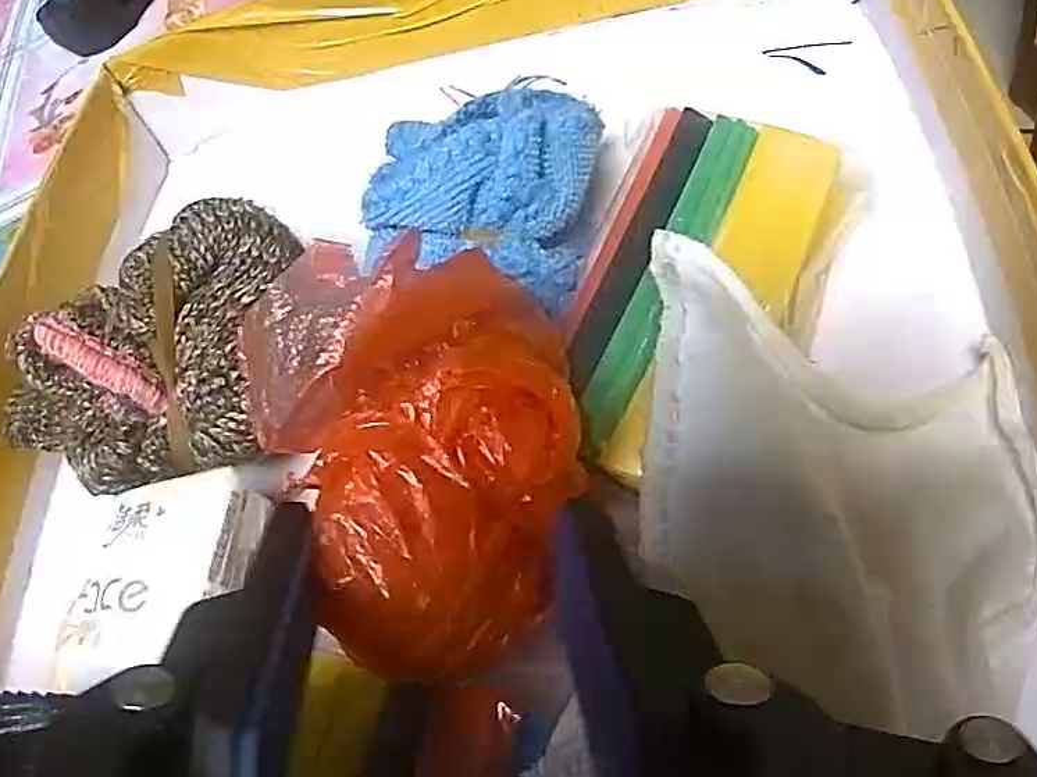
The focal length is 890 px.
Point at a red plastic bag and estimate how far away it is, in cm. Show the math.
Position in the image: (441, 424)
Edges: (373, 277), (500, 654)
Size in pixels = sqrt((500 - 373)^2 + (654 - 277)^2) = 398 px
Real size: about 6.0 cm
Distance = focal length * real size / size in pixels = 890 * 6.0 / 398 = 13.4 cm
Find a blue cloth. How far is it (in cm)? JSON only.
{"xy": [503, 167], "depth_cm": 20.4}
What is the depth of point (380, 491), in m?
0.12
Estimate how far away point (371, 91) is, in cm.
26.8
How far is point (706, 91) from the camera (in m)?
0.23
